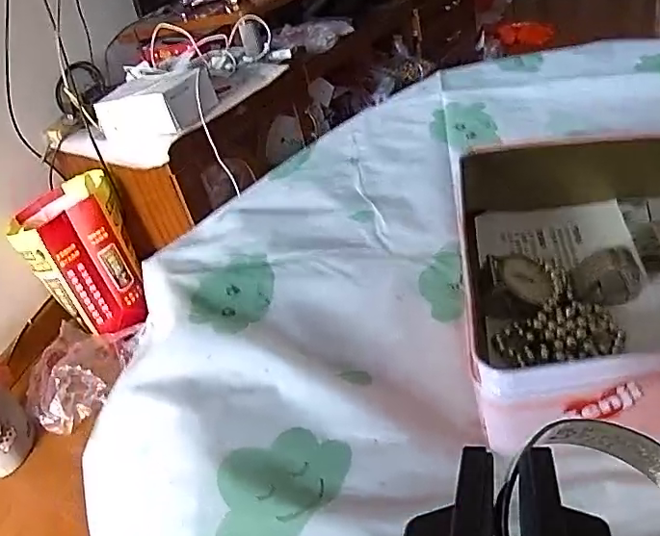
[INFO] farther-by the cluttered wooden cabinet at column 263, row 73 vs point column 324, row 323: 953 millimetres.
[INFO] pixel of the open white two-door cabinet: Not visible.
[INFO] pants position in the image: Not in the image.
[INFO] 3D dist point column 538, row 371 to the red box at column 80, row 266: 1225 millimetres.
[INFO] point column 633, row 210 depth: 290 millimetres.
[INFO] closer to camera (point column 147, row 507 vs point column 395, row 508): Point column 395, row 508.
